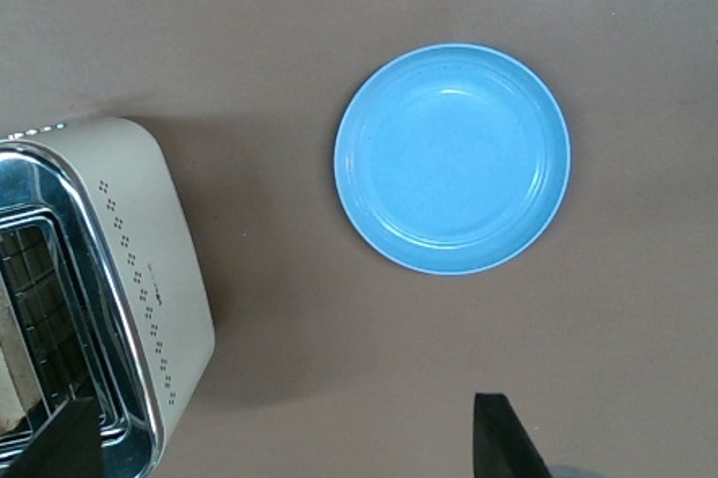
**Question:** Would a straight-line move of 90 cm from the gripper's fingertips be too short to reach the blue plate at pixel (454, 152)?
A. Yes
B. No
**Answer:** B

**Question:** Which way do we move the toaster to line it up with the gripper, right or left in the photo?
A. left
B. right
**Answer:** B

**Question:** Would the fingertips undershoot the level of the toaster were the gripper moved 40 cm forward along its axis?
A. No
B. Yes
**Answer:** A

